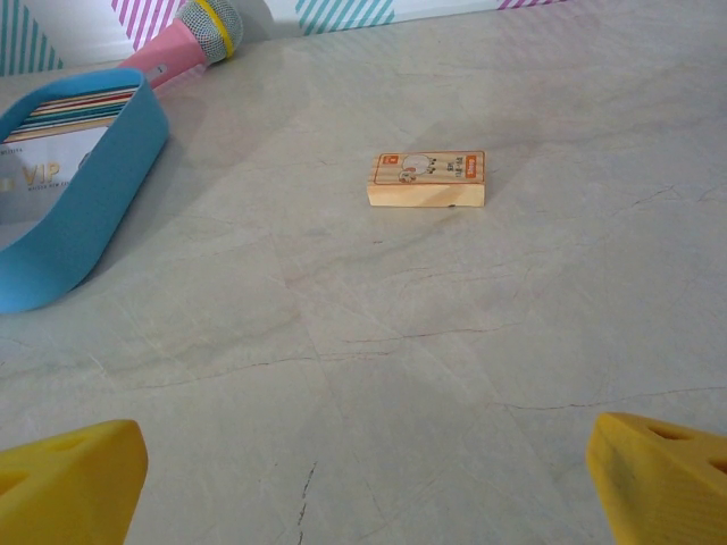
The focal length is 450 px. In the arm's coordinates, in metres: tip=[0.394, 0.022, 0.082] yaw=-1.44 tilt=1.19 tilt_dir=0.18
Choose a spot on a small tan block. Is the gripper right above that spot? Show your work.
Small tan block: pixel (428, 179)
Spot straight below the gripper: (391, 525)
Gap right in the image ≈ 0.029 m
Gap up in the image ≈ 0.153 m
Image right, in the arm's axes = (cos(yaw), sin(yaw)) = (cos(-1.44), sin(-1.44)) = (0.130, -0.991)
Image up, in the arm's axes = (-sin(yaw), cos(yaw)) = (0.991, 0.130)
Move = gap right * image right + gap up * image up = 0.029 * (0.130, -0.991) + 0.153 * (0.991, 0.130) = (0.155, -0.009) m
Goal = tip + move = (0.394, 0.022) + (0.155, -0.009) = (0.549, 0.013) m
Distance to move = sqrt(0.155^2 + (-0.009)^2) = 0.155 m
Lined up (within 0.02 m)? 0.155 >= 0.02, so no
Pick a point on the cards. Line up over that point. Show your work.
Cards: pixel (51, 170)
Spot straight below the gripper: (391, 525)
Gap right in the image ≈ -0.203 m
Gap up in the image ≈ 0.199 m
Image right, in the arm's axes = (cos(yaw), sin(yaw)) = (cos(-1.44), sin(-1.44)) = (0.130, -0.991)
Image up, in the arm's axes = (-sin(yaw), cos(yaw)) = (0.991, 0.130)
Move = gap right * image right + gap up * image up = -0.203 * (0.130, -0.991) + 0.199 * (0.991, 0.130) = (0.171, 0.227) m
Goal = tip + move = (0.394, 0.022) + (0.171, 0.227) = (0.565, 0.249) m
Distance to move = sqrt(0.171^2 + 0.227^2) = 0.284 m
Lined up before moving (within 0.02 m)? 0.284 >= 0.02, so no
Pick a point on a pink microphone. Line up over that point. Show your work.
Pink microphone: pixel (187, 41)
Spot straight below the gripper: (391, 525)
Gap right in the image ≈ -0.148 m
Gap up in the image ≈ 0.354 m
Image right, in the arm's axes = (cos(yaw), sin(yaw)) = (cos(-1.44), sin(-1.44)) = (0.130, -0.991)
Image up, in the arm's axes = (-sin(yaw), cos(yaw)) = (0.991, 0.130)
Move = gap right * image right + gap up * image up = -0.148 * (0.130, -0.991) + 0.354 * (0.991, 0.130) = (0.332, 0.193) m
Goal = tip + move = (0.394, 0.022) + (0.332, 0.193) = (0.726, 0.215) m
Distance to move = sqrt(0.332^2 + 0.193^2) = 0.384 m
Lined up before moving (within 0.02 m)? 0.384 >= 0.02, so no
